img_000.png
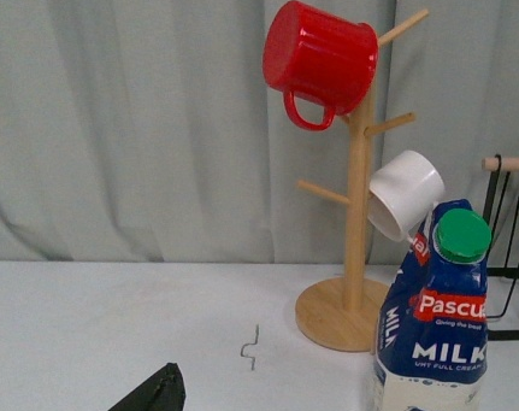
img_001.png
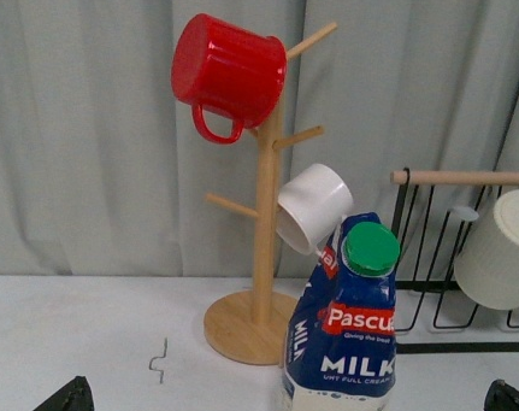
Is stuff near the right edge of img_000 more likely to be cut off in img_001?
No
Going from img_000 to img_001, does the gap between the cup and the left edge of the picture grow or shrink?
Shrink
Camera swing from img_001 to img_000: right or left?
Left
